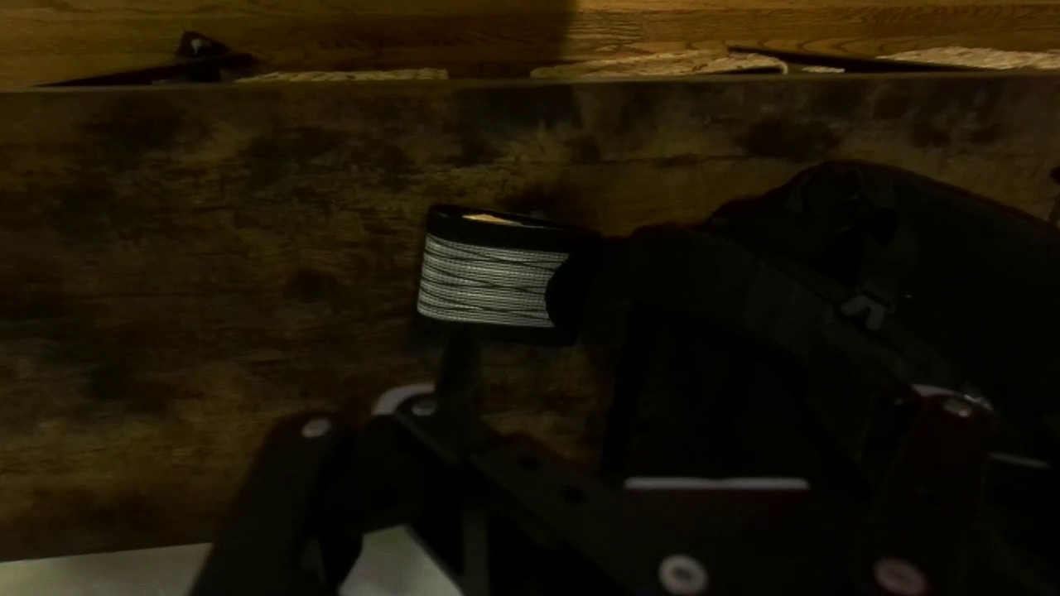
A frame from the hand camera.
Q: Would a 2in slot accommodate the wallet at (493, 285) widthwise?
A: No
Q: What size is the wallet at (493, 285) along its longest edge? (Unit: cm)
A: Estimated 11.7cm.
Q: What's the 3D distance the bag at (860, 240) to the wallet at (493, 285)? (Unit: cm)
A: Close to 22.8cm.
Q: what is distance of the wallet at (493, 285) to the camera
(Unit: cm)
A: Its depth is about 42.5cm.
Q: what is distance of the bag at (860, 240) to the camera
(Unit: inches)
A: Somewhere near 13.1in.
